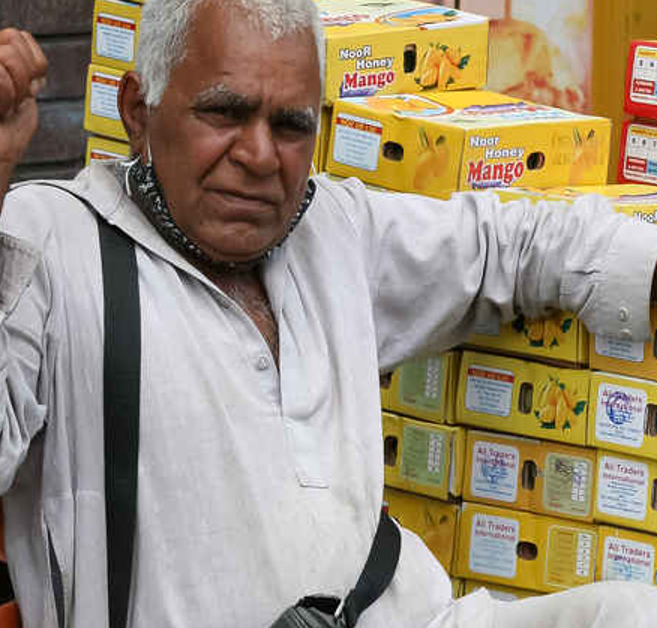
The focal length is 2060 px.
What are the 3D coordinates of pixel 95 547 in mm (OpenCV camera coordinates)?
(-317, 318, 2802)

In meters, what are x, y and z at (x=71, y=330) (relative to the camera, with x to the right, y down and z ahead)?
(-0.35, 0.02, 2.82)

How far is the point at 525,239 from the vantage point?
333 cm

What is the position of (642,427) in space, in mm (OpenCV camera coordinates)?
(500, 181, 3259)

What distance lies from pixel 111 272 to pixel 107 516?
0.34 m

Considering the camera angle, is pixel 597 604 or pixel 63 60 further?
pixel 63 60

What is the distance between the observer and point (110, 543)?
9.21 feet

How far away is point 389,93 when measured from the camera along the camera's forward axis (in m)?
3.76

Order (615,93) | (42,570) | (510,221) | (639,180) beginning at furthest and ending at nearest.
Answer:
(615,93) → (639,180) → (510,221) → (42,570)

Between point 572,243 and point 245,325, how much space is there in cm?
60

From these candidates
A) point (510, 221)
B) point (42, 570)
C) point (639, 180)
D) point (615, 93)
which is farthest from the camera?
point (615, 93)

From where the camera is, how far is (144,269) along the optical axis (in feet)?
9.62

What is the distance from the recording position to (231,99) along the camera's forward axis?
2966mm

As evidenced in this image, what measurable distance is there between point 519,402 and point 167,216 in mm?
755

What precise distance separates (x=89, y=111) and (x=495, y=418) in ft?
3.64

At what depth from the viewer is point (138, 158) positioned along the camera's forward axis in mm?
3077

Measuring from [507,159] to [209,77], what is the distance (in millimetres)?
732

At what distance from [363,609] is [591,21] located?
359 cm

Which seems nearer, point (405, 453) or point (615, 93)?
point (405, 453)

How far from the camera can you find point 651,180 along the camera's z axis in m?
4.32

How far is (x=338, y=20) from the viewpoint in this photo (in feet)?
12.5

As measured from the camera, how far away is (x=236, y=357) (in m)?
2.95

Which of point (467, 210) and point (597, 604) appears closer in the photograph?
point (597, 604)
